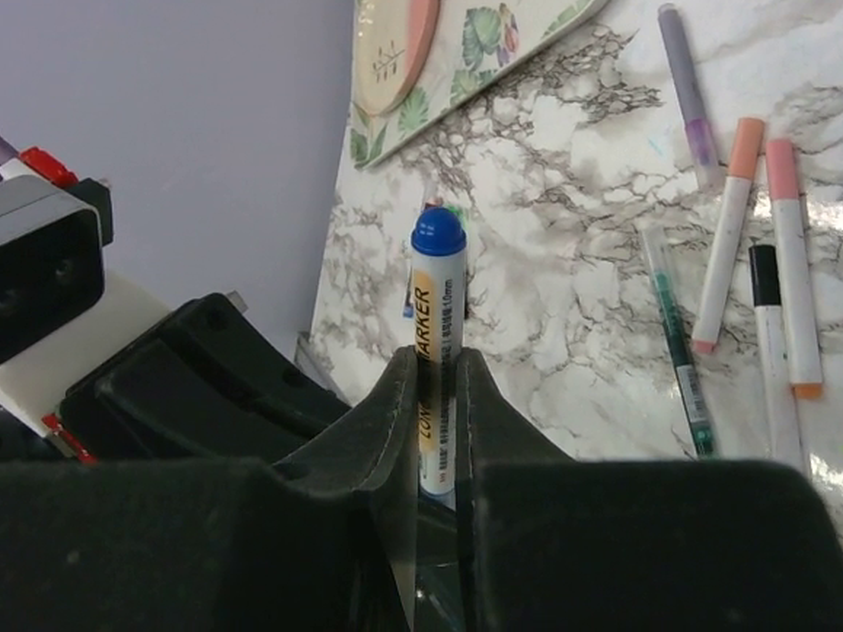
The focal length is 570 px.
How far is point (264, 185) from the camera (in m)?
0.797
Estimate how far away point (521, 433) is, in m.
0.090
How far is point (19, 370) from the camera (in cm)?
17.0
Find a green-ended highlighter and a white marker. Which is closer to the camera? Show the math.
Green-ended highlighter: at (652, 238), depth: about 33.4 cm
White marker: at (749, 137), depth: about 28.6 cm
Comparison: 28.6 < 33.4
Closer to the camera: white marker
